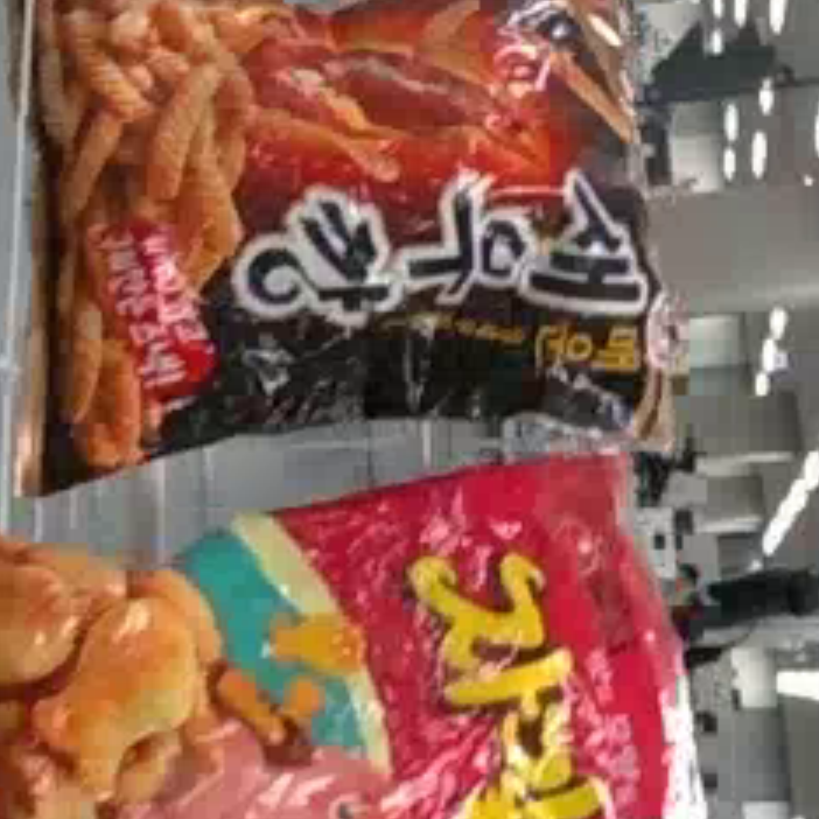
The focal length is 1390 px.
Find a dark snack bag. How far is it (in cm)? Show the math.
Pixel: (365, 211)
Opposite edges: (35, 225), (640, 221)
Size in the image = √((640 − 35)² + (225 − 221)²) = 605 px
Physical size ≈ 18.4 cm
Distance from the camera = focal length × physical size ÷ size in the image = 1390 × 18.4 ÷ 605 = 42.3 cm
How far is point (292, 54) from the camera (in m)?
0.425
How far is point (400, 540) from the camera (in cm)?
40.7
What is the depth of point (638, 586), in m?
0.438
